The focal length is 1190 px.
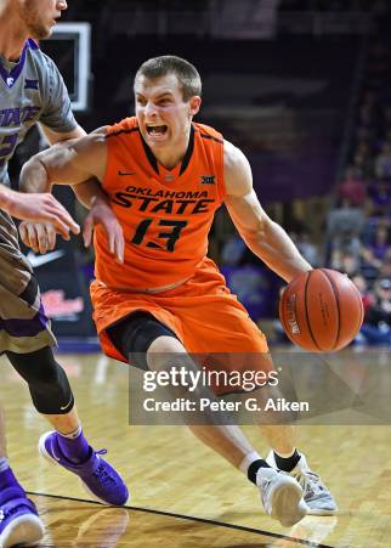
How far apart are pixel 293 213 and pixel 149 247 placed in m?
13.0

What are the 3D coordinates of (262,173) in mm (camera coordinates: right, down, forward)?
(1047, -1566, 18471)

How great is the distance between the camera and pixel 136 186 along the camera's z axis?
15.2 ft

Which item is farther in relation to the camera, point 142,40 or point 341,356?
point 142,40

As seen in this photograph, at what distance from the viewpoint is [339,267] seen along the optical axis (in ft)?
48.2

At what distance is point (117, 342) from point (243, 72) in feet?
51.3

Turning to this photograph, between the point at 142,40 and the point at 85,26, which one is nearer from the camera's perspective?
the point at 85,26

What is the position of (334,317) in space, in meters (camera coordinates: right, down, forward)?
(0.54, 0.17, 4.65)

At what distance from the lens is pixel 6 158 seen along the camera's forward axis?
4326 mm

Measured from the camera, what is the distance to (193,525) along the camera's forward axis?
4.38m

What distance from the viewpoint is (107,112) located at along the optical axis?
62.8ft

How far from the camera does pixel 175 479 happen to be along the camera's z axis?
5.39 meters

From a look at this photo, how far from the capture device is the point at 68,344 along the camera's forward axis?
13797 mm

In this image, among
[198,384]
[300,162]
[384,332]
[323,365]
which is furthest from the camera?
[300,162]

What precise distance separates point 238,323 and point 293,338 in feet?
1.03

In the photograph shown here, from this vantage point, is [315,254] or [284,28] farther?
[284,28]

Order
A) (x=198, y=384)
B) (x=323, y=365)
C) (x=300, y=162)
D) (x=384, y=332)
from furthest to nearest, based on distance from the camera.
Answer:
(x=300, y=162) > (x=384, y=332) > (x=323, y=365) > (x=198, y=384)

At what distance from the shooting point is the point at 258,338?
15.3ft

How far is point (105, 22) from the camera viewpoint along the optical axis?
64.5ft

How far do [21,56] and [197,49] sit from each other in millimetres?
15802

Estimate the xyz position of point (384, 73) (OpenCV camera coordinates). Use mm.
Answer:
(3068, -3256, 19348)

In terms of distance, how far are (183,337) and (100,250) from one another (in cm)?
51

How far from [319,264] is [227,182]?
11150 millimetres
